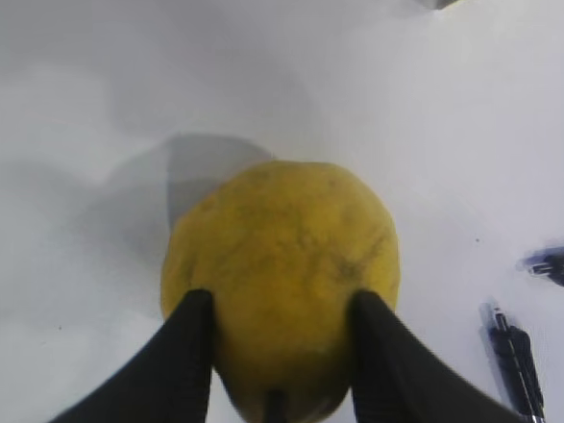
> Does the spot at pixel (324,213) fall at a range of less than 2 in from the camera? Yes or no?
no
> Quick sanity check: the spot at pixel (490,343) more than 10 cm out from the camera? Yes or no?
yes
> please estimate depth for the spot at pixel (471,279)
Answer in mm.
Estimated at 211 mm.
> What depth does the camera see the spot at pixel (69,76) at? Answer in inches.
About 6.1 in from the camera.
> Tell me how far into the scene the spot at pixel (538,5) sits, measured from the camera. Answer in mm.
The depth is 196 mm.
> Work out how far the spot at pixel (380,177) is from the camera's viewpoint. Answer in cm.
19.2 cm.
